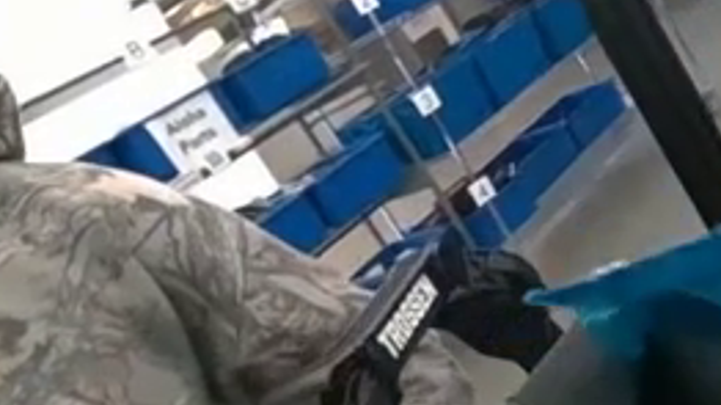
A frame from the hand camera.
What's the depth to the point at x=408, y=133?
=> 3.771m
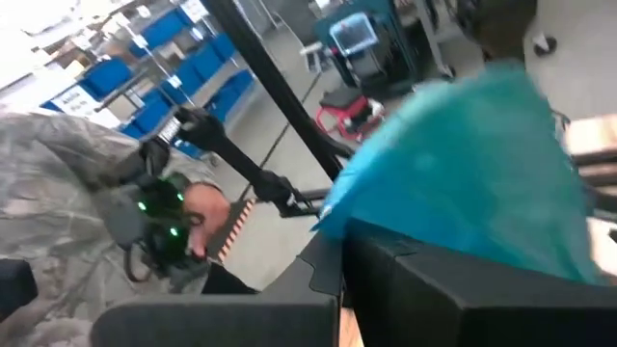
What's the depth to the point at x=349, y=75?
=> 2.787m
